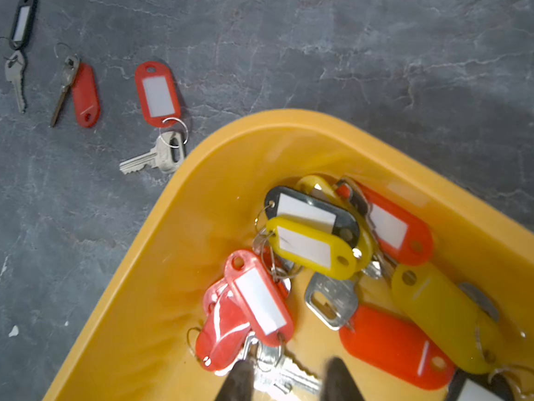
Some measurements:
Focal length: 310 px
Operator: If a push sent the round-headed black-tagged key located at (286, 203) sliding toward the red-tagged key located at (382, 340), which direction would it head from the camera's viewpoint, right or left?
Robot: right
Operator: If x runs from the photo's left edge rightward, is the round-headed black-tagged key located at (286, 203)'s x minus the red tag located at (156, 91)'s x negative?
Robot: no
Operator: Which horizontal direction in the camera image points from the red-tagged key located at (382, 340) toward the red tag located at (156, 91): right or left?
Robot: left
